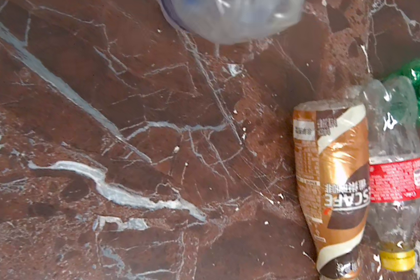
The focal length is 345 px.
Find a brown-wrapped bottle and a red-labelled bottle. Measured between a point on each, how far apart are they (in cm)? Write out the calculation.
Brown-wrapped bottle: pixel (330, 181), depth ≈ 26.1 cm
Red-labelled bottle: pixel (396, 181), depth ≈ 28.6 cm
Gap in the image plane ≈ 6.2 cm
Depth gap = 28.6 - 26.1 = 2.5 cm
Total distance = sqrt(gap in the image plane^2 + depth gap^2) = sqrt(6.2^2 + 2.5^2) = 6.7 cm
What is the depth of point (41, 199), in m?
0.221
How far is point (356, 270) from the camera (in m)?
0.287
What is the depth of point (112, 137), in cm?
24.1
